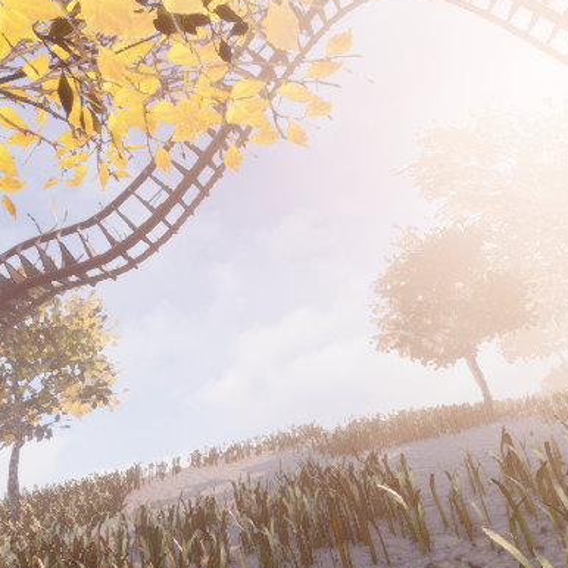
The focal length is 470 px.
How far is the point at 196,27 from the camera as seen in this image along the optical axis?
3869 mm

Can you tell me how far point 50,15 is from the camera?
137 inches

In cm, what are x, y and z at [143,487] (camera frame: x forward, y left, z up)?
(2797, 786, -1119)

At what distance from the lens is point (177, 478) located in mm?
29355

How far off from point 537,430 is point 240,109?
55.0 ft

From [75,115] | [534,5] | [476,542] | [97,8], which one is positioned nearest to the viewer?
[97,8]

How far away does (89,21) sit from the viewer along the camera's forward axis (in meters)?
3.50

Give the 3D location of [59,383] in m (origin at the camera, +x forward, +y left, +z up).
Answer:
(21.79, 9.98, -4.25)

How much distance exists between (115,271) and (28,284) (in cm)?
284

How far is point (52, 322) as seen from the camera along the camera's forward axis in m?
23.5

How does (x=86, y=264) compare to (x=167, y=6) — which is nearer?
(x=167, y=6)

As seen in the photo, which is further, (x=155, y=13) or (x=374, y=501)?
(x=374, y=501)

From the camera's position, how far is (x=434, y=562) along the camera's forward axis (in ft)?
22.8

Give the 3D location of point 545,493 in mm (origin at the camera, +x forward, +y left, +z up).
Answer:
(6902, -3689, -2898)

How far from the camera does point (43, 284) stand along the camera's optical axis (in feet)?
55.5

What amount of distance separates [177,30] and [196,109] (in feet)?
4.00

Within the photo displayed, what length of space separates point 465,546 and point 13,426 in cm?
2192

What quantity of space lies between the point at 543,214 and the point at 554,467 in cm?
2888

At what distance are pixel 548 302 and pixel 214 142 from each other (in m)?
37.3

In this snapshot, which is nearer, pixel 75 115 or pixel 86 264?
pixel 75 115

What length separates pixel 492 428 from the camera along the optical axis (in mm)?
22679

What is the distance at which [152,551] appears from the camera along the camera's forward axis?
10676 millimetres

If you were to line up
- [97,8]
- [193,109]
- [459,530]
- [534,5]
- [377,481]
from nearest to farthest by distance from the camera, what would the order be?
1. [97,8]
2. [193,109]
3. [459,530]
4. [377,481]
5. [534,5]
